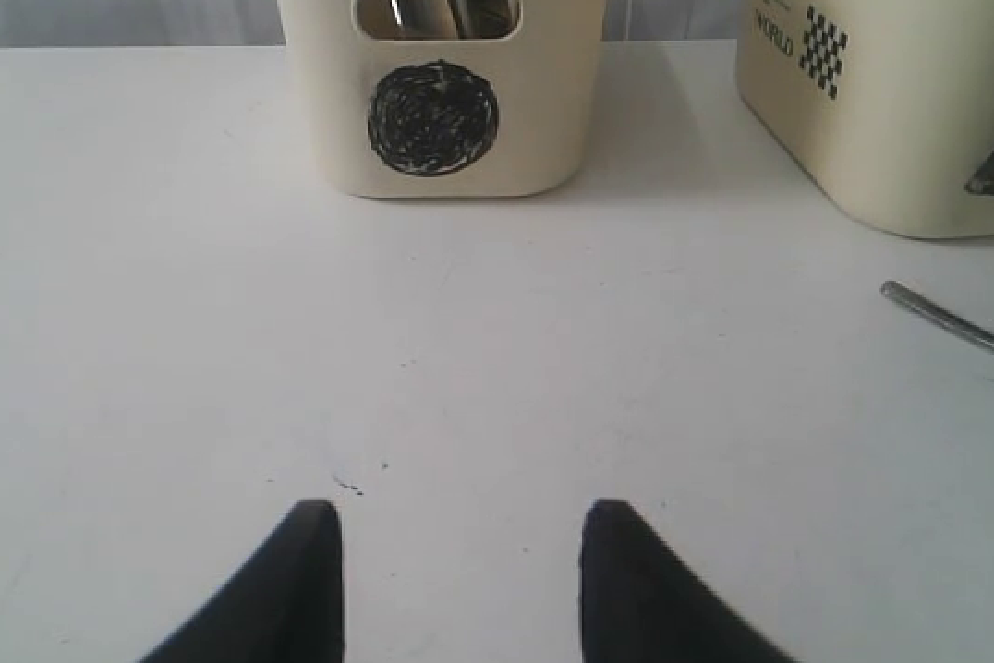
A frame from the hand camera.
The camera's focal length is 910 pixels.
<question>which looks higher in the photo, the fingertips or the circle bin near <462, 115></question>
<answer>the circle bin near <462, 115></answer>
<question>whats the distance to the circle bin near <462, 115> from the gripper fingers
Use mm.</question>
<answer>365</answer>
